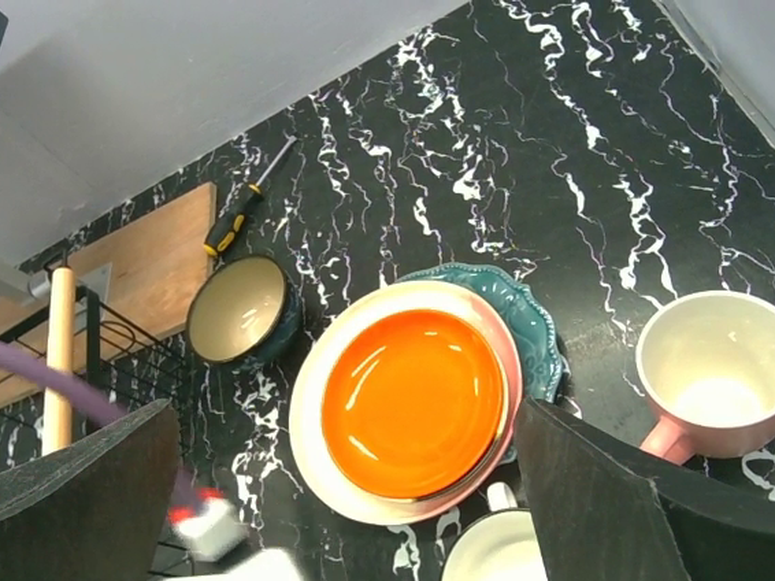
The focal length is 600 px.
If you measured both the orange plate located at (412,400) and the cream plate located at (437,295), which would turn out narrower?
orange plate
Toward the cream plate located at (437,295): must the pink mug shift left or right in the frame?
left
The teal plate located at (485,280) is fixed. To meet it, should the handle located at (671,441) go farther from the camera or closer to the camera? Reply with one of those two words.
farther
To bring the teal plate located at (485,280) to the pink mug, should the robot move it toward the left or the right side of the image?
right
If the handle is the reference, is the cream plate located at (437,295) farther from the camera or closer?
farther
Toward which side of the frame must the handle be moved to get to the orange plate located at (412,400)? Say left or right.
left
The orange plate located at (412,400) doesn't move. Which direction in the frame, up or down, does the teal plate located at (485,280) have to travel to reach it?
down
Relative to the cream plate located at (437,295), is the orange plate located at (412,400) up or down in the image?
down
